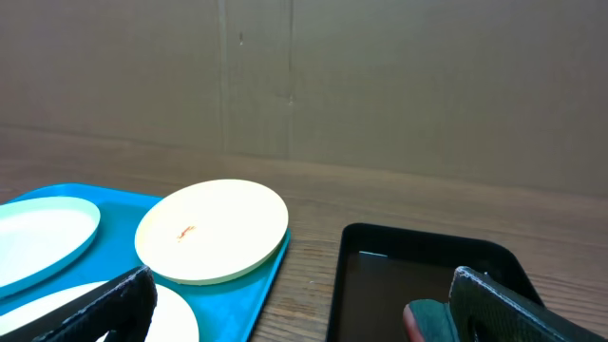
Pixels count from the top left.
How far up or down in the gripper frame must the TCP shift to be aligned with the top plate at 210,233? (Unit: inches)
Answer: 6.8 down
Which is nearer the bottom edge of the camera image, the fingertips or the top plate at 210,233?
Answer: The fingertips.
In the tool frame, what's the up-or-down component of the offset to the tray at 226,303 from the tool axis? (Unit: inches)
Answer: 7.2 down
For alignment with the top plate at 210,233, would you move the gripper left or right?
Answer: left
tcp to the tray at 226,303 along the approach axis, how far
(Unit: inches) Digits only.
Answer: 6.1
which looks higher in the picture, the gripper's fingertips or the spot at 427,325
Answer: The gripper's fingertips.
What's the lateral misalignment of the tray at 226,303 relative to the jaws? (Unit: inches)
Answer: 3.0 left
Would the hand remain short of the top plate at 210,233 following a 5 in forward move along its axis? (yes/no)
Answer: Yes.
